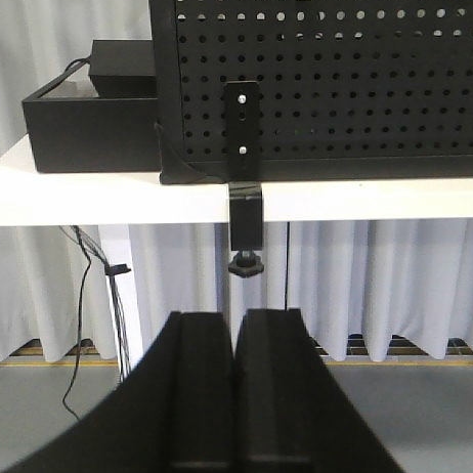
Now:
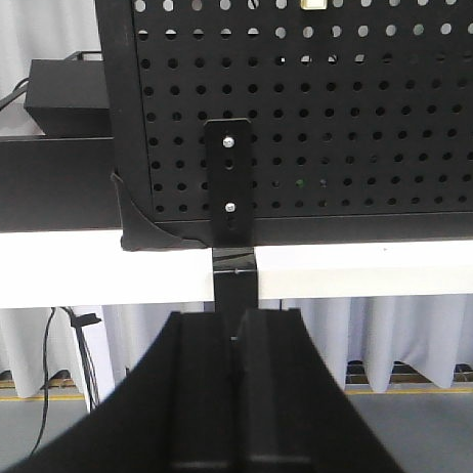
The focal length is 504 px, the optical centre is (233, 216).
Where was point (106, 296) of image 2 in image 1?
[149, 216]
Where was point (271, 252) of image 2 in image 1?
[273, 186]
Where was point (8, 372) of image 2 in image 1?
[37, 339]
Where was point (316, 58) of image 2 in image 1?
[307, 36]
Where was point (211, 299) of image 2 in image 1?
[227, 220]
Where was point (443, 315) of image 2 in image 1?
[437, 290]
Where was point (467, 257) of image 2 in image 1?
[423, 190]
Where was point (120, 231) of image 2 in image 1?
[159, 171]
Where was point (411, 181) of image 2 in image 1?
[379, 131]
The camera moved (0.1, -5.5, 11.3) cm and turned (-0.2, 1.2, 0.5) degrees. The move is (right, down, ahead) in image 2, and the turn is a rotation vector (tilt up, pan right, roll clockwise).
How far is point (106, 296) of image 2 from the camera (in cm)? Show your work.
Same point in image 1: (149, 216)
Lens distortion: small
Without the rotation = (149, 216) rotated by (0.2, -1.2, -0.5) degrees = (138, 215)
Shift in y = 215 - 296 = -81 px
Pixels from centre = 215 - 216 = -1 px
Depth = (focal length * move down - pixels from centre * move ahead) / shift = (504 * (-5.5) - (-1) * 11.3) / (-81) = (-2772 - (-11.3)) / (-81) = -2760.7 / (-81) = 34.1 cm
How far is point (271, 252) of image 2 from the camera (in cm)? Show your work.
Same point in image 1: (273, 186)
Lens distortion: small
Without the rotation = (273, 186) rotated by (0.2, -1.2, -0.5) degrees = (262, 184)
Shift in y = 184 - 252 = -68 px
Pixels from centre = 184 - 216 = -32 px
Depth = (focal length * move down - pixels from centre * move ahead) / shift = (504 * (-5.5) - (-32) * 11.3) / (-68) = (-2772 - (-361.6)) / (-68) = -2410.4 / (-68) = 35.4 cm
